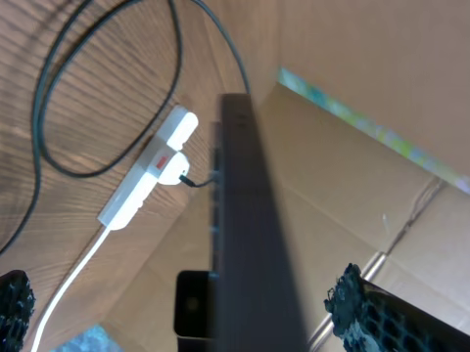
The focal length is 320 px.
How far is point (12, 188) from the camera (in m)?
0.289
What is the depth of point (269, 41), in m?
0.599
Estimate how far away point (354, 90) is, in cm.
63.0
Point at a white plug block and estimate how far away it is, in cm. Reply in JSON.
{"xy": [161, 165], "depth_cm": 42.6}
